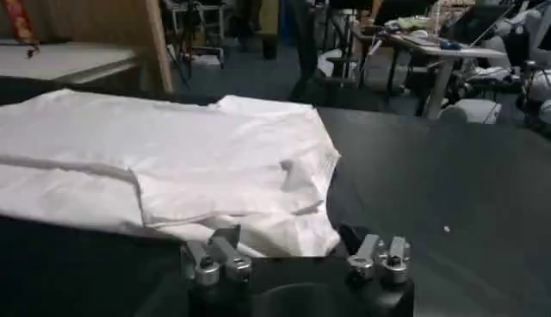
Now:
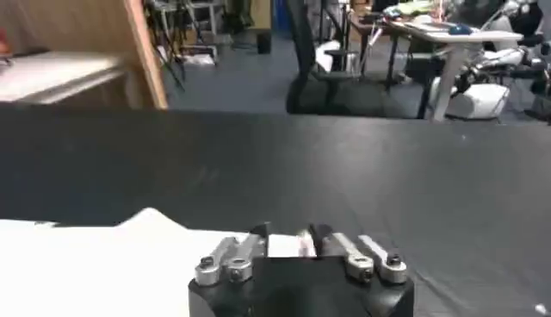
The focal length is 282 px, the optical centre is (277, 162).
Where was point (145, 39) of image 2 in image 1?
[160, 31]
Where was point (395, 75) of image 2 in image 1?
[395, 86]
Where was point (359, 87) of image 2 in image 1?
[358, 94]
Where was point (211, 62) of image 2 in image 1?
[217, 63]
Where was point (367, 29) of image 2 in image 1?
[368, 40]
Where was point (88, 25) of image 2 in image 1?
[107, 19]
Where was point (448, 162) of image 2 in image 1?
[410, 143]
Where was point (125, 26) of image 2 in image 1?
[141, 22]
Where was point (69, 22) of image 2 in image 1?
[90, 16]
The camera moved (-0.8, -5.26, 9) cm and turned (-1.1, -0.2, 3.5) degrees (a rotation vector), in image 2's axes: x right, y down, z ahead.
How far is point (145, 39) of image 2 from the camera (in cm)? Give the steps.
Match in image 1: (160, 31)
Lens distortion: small
Without the rotation = (160, 31) rotated by (1.1, 0.2, -3.5) degrees = (152, 32)
Parallax in x = 152 − 145 = 7 px, too small to triangulate
Depth by eye ≈ 103.3 cm
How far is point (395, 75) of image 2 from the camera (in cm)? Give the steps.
Match in image 1: (395, 86)
Lens distortion: small
Without the rotation = (395, 86) rotated by (1.1, 0.2, -3.5) degrees = (392, 73)
Parallax in x = 392 − 395 = -3 px, too small to triangulate
Depth by eye ≈ 347.2 cm
